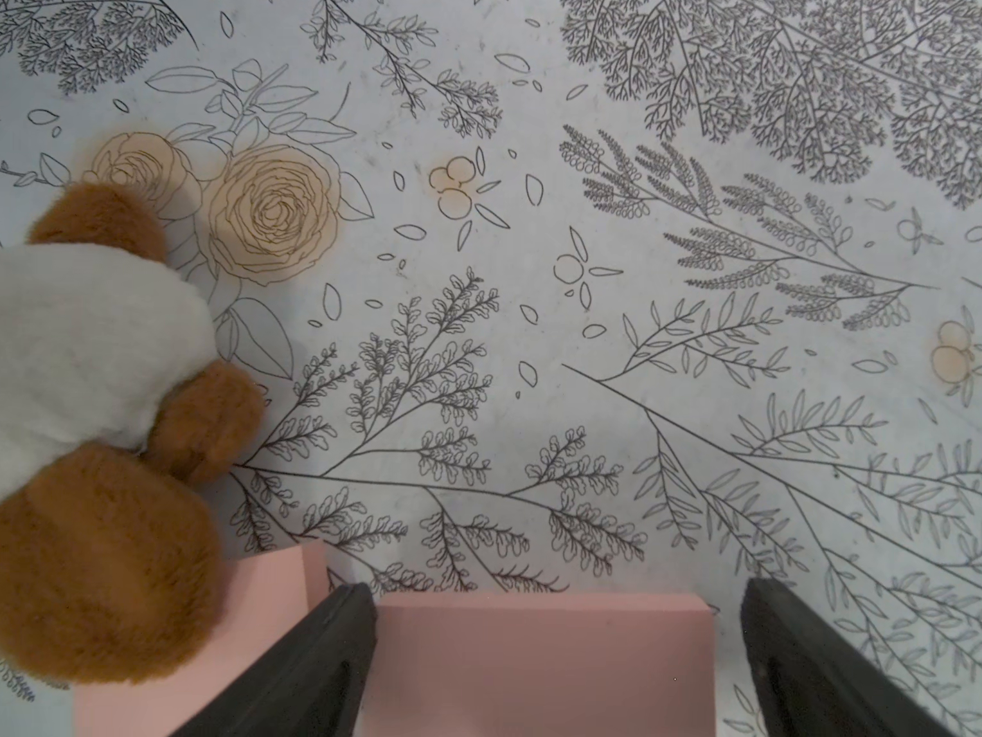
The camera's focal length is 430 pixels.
What left/right and up/down correction puts the plush toy at (79, 373) dead ahead of the jaws? Answer in metres.

0.093 to the left and 0.046 up

Give the along-axis distance from the fingertip plane to the plush toy at (79, 373). Answer in metres.

0.012

